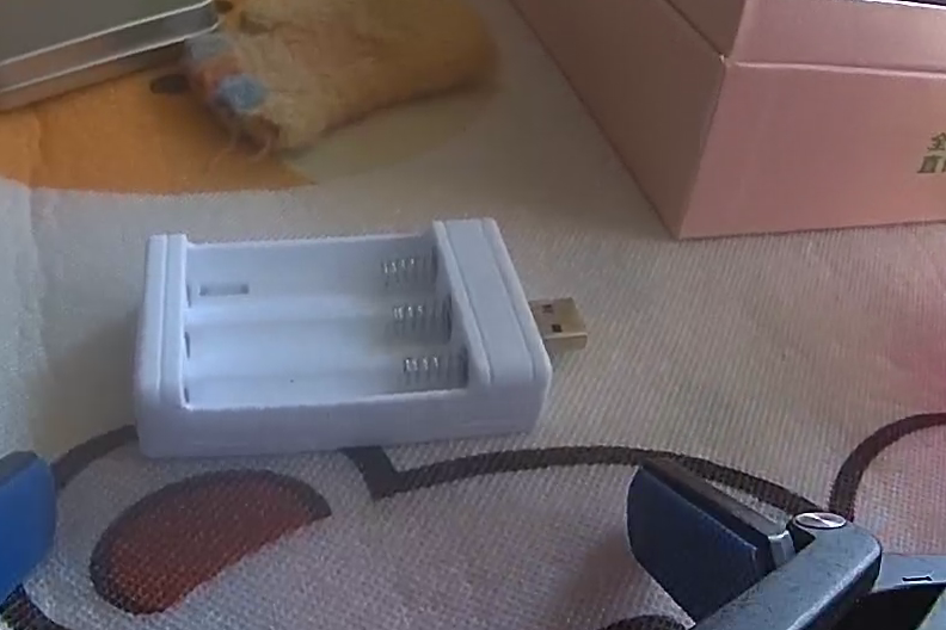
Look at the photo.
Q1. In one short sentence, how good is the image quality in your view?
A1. The image is somewhat soft and grainy, with dim, uneven lighting.

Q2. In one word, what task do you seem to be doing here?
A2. Grasping

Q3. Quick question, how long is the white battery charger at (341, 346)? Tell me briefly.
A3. Somewhere around 7.6 cm.

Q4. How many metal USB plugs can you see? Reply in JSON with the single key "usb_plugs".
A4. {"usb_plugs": 1}

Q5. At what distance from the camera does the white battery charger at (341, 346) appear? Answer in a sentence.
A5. Its depth is about 17.6 cm.

